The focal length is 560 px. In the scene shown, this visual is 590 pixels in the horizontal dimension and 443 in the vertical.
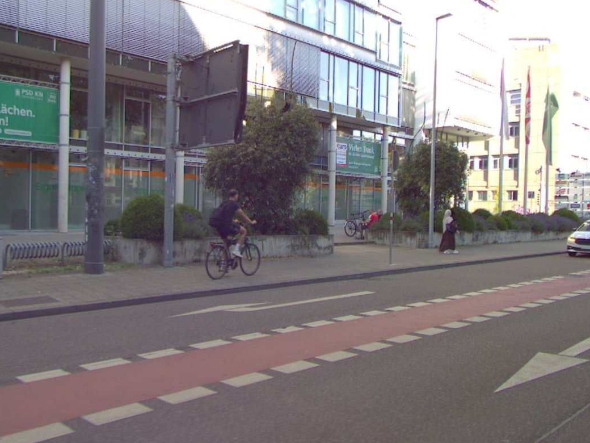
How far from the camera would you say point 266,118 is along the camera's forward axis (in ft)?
52.4

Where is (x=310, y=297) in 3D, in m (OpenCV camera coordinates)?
(0.26, 1.33, 10.41)

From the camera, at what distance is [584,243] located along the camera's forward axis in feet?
76.8

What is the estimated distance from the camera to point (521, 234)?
30.0 m

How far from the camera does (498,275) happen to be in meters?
15.0

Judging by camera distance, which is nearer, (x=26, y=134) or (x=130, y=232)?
(x=130, y=232)

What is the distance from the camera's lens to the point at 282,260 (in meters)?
15.4

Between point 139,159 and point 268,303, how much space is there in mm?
16785

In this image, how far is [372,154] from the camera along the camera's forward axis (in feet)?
117

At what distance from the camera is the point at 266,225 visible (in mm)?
17460

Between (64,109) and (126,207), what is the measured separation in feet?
27.0

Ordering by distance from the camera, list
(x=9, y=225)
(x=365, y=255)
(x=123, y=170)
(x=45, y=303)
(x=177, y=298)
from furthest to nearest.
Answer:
1. (x=123, y=170)
2. (x=9, y=225)
3. (x=365, y=255)
4. (x=177, y=298)
5. (x=45, y=303)

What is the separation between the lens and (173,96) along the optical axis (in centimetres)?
1296

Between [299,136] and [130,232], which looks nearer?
[130,232]

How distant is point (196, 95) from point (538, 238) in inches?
920

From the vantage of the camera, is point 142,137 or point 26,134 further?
point 142,137

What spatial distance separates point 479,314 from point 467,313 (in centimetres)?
18

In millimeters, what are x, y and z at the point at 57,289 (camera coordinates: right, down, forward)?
(-4152, 1148, 9391)

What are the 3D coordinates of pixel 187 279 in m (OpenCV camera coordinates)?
(-2.19, 1.15, 11.32)

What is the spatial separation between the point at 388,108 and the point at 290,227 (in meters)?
20.2

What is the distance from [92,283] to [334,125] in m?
23.5

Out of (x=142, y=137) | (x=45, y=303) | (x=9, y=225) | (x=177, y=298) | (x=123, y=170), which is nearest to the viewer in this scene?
(x=45, y=303)

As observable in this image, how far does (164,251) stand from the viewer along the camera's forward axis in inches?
521
